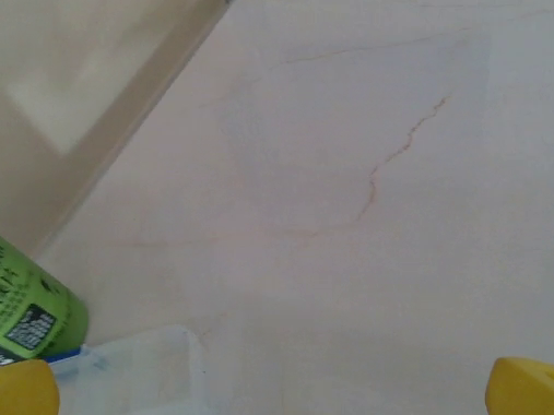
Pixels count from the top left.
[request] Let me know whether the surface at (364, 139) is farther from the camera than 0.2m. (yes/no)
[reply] Yes
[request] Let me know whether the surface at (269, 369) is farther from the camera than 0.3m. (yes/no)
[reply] No
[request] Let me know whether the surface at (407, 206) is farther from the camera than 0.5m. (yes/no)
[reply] No
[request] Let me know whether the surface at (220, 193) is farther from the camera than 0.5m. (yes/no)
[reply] No
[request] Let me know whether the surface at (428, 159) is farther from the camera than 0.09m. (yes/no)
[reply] Yes
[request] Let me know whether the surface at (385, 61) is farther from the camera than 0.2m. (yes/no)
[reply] Yes
